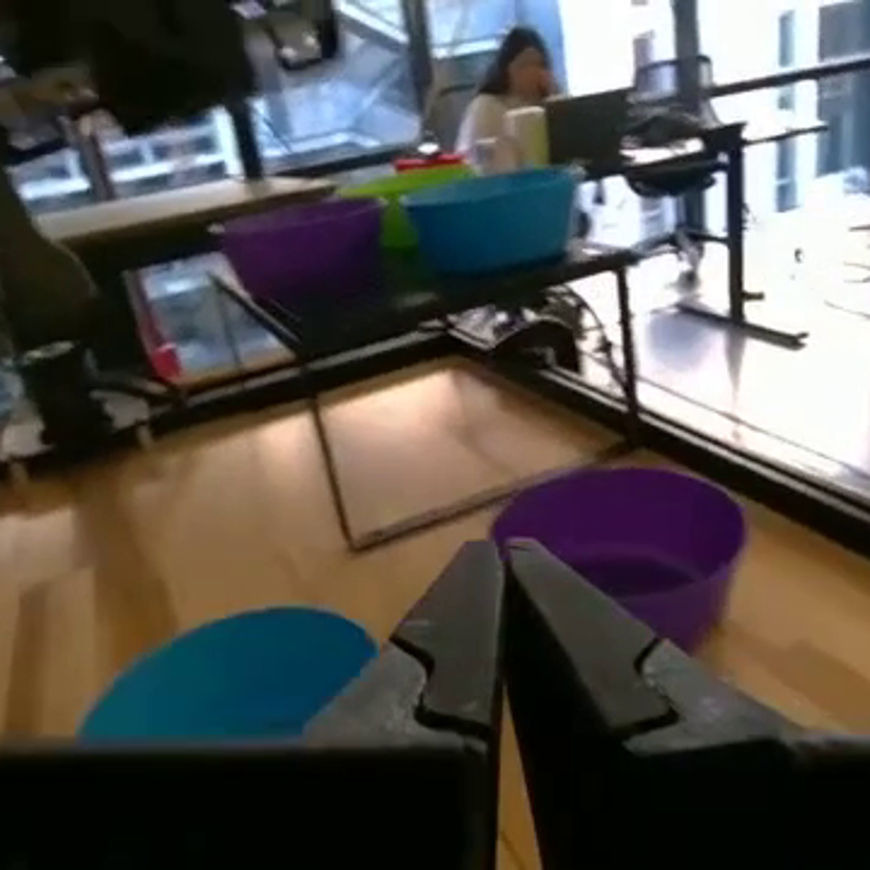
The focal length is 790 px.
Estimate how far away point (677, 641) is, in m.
0.329
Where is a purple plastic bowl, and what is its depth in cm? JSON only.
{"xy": [641, 528], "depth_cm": 41.2}
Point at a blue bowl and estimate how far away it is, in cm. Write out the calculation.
Pixel: (496, 218)
Endpoints: (420, 235), (572, 210)
Apparent size = √((572 − 420)² + (235 − 210)²) = 154 px
Actual size ≈ 9.5 cm
Distance from the camera = focal length × actual size ÷ apparent size = 790 × 9.5 ÷ 154 = 48.7 cm
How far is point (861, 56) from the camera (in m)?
4.243
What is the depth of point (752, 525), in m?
0.428
